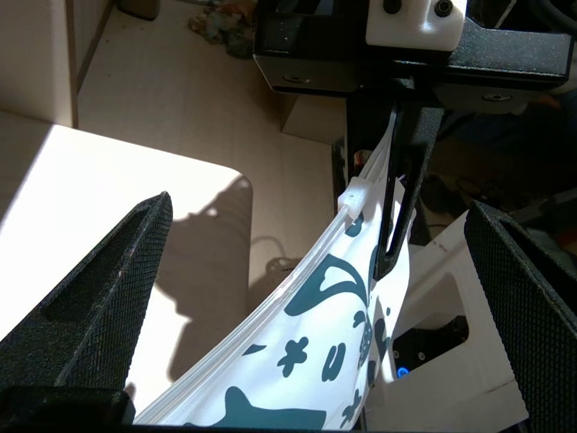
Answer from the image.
Distance from camera: which is greater, the surface at <441, 287> or the surface at <486, 379>?

the surface at <441, 287>

What's the 3D distance the surface at <240, 230> to the surface at <66, 211> (millimeters)?

~155mm

What's the camera's distance to the surface at <31, 135> (millimeters)?

~361mm

